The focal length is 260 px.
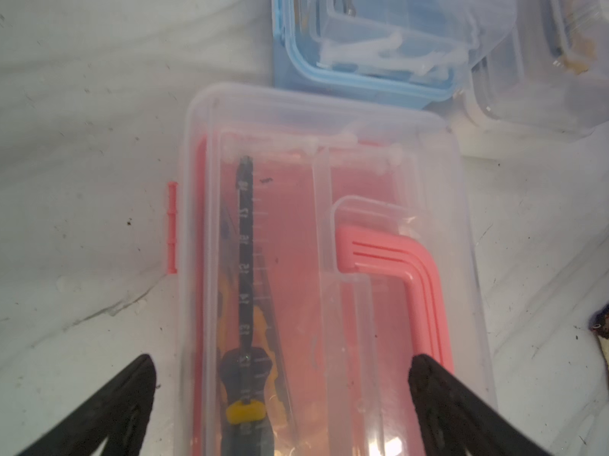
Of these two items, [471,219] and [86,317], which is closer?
[86,317]

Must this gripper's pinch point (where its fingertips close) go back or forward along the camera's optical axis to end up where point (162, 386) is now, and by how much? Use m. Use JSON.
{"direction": "forward", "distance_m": 0.093}

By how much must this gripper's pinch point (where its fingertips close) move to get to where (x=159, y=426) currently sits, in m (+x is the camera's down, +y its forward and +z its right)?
(0.088, 0.088, -0.101)

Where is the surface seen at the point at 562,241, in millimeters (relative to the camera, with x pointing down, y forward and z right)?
(16, 371, 348)

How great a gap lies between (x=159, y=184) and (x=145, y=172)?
1.5cm

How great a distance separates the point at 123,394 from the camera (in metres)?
0.074

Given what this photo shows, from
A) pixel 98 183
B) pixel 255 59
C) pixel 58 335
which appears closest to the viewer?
pixel 58 335

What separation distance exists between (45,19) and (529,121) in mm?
447

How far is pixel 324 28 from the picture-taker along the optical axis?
0.551 ft

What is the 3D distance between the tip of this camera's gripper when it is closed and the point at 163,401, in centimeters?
15.4

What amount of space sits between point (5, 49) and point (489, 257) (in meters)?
0.510

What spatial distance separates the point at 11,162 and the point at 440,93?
0.339 metres

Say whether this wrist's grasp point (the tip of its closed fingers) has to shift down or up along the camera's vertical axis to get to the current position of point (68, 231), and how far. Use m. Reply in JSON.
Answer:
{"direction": "up", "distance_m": 0.047}

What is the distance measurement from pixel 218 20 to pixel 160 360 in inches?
12.01

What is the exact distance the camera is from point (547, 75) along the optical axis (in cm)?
23.0

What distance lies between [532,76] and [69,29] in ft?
1.318

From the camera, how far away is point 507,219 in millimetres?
342

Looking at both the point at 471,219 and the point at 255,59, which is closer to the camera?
the point at 255,59

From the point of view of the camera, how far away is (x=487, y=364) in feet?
0.956

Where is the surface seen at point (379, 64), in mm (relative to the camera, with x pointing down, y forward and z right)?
(-111, 188, 54)

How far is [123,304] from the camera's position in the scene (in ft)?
0.619

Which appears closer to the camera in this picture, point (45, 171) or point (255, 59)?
point (45, 171)

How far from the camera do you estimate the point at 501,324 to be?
309 millimetres

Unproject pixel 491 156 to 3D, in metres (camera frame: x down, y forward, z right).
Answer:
(-0.086, 0.343, 0.238)

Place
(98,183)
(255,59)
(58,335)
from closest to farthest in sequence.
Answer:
1. (58,335)
2. (98,183)
3. (255,59)

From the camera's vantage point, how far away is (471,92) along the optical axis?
0.777 feet

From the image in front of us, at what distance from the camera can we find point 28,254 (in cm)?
17.4
